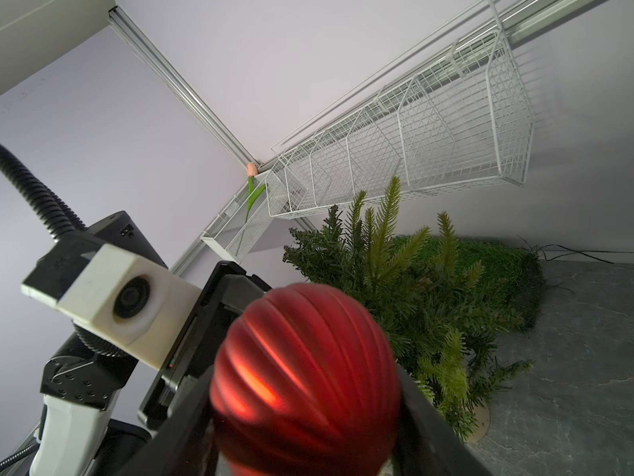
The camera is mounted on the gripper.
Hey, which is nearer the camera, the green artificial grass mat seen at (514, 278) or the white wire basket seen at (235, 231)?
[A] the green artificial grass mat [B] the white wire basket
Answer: A
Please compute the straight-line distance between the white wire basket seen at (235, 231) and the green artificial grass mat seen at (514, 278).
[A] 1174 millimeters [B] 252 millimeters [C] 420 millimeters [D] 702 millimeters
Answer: D
